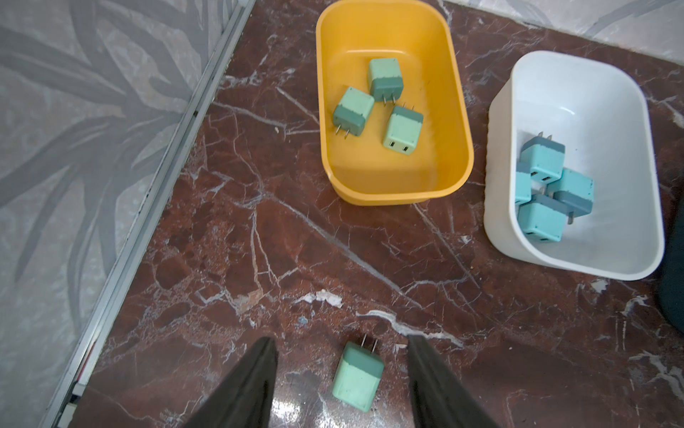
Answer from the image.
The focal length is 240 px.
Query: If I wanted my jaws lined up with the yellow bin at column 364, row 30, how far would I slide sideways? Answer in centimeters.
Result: 3.3 to the right
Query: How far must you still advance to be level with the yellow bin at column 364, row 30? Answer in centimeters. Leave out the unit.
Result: 33.5
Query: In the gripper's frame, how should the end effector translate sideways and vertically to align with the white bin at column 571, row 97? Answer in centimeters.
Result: 32.1 to the right, then 7.2 up
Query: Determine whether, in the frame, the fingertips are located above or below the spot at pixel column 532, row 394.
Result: above
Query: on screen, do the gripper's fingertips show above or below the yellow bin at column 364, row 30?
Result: below
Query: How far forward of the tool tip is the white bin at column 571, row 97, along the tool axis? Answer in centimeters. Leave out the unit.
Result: 30.2
